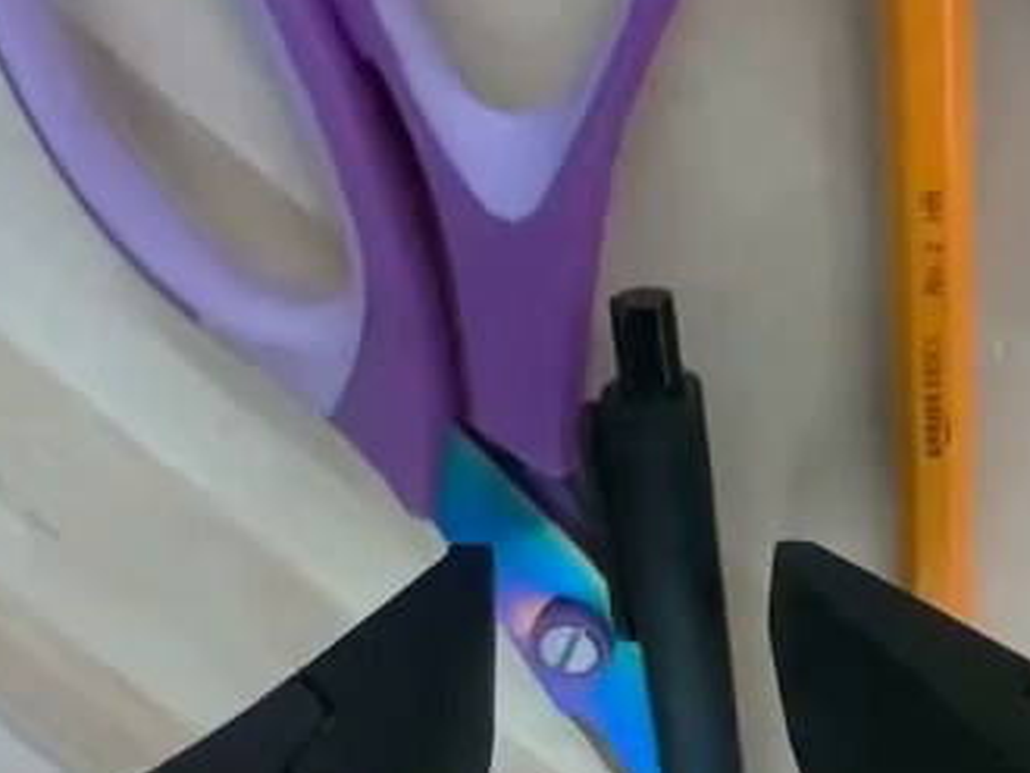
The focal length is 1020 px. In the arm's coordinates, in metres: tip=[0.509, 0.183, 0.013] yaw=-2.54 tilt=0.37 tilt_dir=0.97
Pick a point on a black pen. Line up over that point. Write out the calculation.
Black pen: at (662, 646)
Going straight down, the gripper lands at: (658, 588)
Offset right in the picture ≈ 0.001 m
Offset up in the picture ≈ -0.008 m
Picture right, in the arm's axes = (cos(yaw), sin(yaw)) = (cos(-2.54), sin(-2.54)) = (-0.824, -0.566)
Picture up, in the arm's axes = (-sin(yaw), cos(yaw)) = (0.566, -0.824)
Move = offset right × picture right + offset up × picture up = 0.001 × (-0.824, -0.566) + (-0.008) × (0.566, -0.824) = (-0.005, 0.006) m
Target = tip + move = (0.509, 0.183) + (-0.005, 0.006) = (0.504, 0.189) m
Distance to move = √((-0.005)² + 0.006²) = 0.008 m
Lined up before moving (within 0.02 m)? 0.008 < 0.02, so yes
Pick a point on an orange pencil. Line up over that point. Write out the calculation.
Orange pencil: at (925, 239)
Going straight down, the gripper lands at: (658, 588)
Offset right in the picture ≈ 0.021 m
Offset up in the picture ≈ 0.039 m
Picture right, in the arm's axes = (cos(yaw), sin(yaw)) = (cos(-2.54), sin(-2.54)) = (-0.824, -0.566)
Picture up, in the arm's axes = (-sin(yaw), cos(yaw)) = (0.566, -0.824)
Move = offset right × picture right + offset up × picture up = 0.021 × (-0.824, -0.566) + 0.039 × (0.566, -0.824) = (0.005, -0.044) m
Target = tip + move = (0.509, 0.183) + (0.005, -0.044) = (0.514, 0.139) m
Distance to move = √(0.005² + (-0.044)²) = 0.044 m
Lined up before moving (within 0.02 m)? 0.044 ≥ 0.02, so no
